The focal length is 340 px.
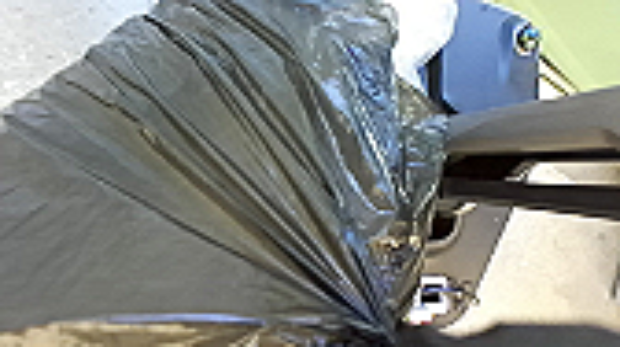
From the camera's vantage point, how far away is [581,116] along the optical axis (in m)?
0.20

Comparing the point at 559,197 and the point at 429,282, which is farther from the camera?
the point at 429,282

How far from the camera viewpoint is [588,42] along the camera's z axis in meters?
1.00

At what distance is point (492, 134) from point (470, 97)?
34.1 cm

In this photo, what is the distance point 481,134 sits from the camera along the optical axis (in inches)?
10.24

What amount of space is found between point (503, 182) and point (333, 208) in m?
0.19

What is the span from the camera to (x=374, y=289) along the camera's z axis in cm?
12.2

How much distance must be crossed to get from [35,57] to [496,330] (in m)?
0.75

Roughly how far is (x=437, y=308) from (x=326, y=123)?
0.47 metres

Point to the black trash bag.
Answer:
(186, 186)

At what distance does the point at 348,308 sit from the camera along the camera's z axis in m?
0.12

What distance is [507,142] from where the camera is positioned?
0.24m

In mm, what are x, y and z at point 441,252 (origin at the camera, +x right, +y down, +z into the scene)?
(204, 124, 521)

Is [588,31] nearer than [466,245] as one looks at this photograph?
No

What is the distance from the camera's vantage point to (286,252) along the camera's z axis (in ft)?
0.40

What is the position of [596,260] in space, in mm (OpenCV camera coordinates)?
(1038, 315, 1212)

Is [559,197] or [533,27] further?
[533,27]

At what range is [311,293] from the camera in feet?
0.39
